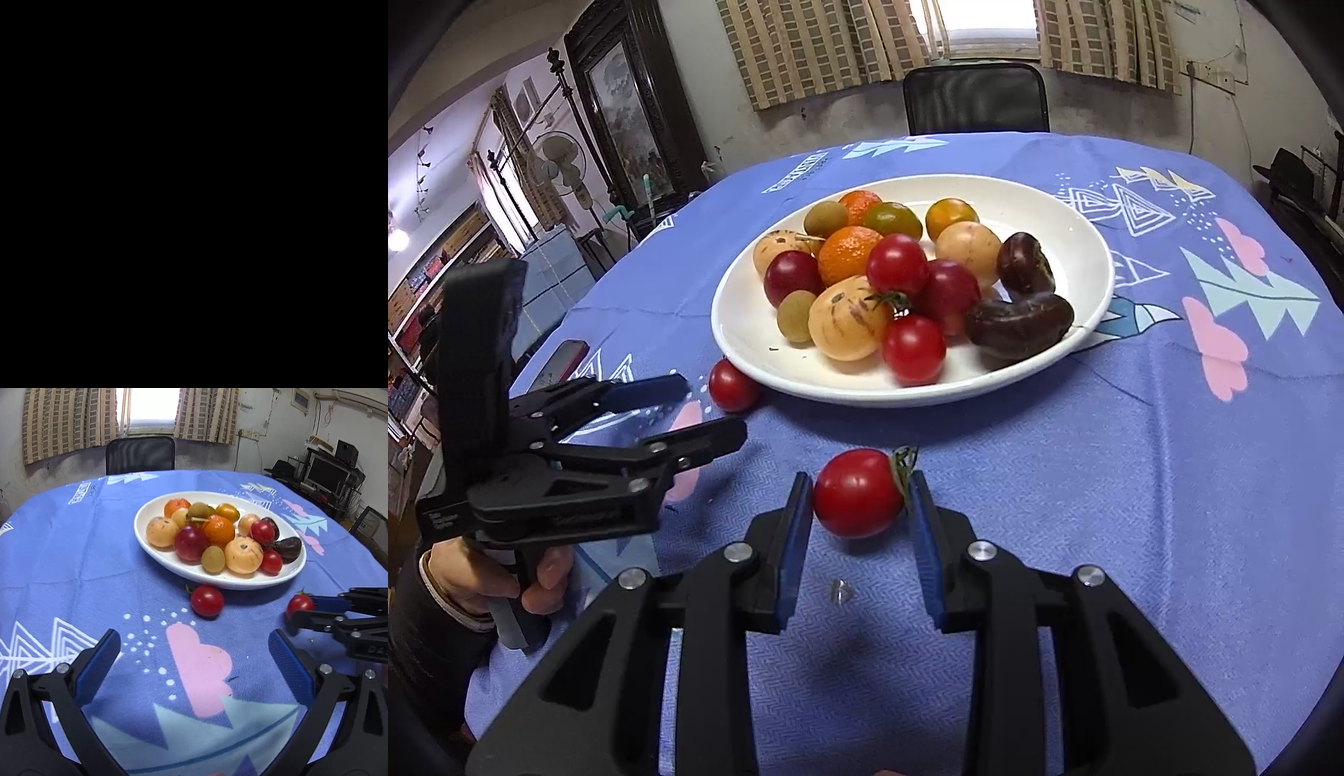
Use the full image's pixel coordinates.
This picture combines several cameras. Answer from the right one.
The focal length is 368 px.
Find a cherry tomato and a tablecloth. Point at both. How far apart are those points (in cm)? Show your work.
Cherry tomato: at (857, 493), depth ≈ 10.9 cm
Tablecloth: at (1165, 478), depth ≈ 10.8 cm
Gap across the image ≈ 12.5 cm
Depth gap = 10.9 - 10.8 = 0.1 cm
Total distance = √(gap across the image² + depth gap²) = √(12.5² + 0.1²) = 12.5 cm
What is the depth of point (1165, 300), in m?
0.17
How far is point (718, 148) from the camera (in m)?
1.32
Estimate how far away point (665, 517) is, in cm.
16.5
